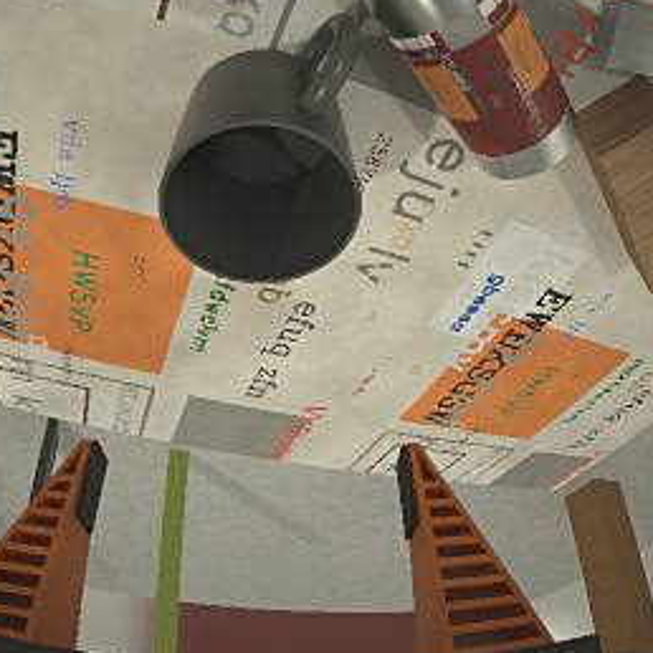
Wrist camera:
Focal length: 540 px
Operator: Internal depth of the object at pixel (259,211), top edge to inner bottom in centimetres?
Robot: 7.3
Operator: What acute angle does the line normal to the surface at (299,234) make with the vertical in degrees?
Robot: 89
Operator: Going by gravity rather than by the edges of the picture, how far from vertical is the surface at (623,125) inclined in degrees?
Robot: 1
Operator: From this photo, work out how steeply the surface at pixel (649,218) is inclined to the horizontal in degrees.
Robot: 0
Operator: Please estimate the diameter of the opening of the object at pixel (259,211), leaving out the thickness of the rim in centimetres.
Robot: 7.5
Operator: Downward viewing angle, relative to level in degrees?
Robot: 40
